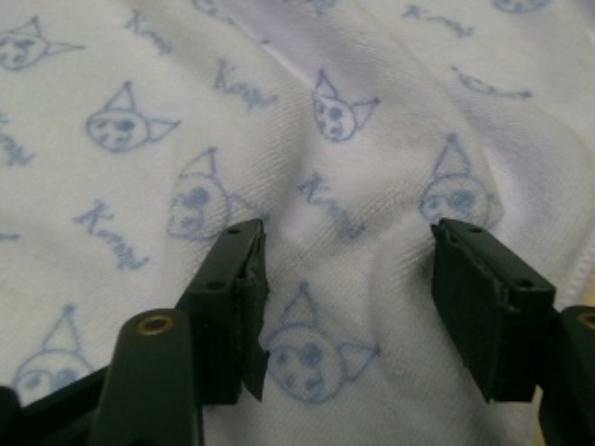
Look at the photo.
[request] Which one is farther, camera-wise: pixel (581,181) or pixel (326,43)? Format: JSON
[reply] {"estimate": "pixel (326,43)"}
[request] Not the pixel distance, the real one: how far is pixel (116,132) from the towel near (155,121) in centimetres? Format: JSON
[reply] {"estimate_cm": 1.2}
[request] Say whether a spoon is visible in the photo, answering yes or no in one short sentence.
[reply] No, there is no spoon in view.
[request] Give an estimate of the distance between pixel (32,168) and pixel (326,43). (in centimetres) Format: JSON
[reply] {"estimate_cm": 9.5}
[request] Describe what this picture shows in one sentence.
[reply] A black two-fingered gripper is positioned over a rumpled white cloth printed with blue cartoon faces and lettering.
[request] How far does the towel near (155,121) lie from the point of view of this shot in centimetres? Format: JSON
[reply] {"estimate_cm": 12.4}
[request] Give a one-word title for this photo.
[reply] Fabric
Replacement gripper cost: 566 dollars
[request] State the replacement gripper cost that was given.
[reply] 566 dollars
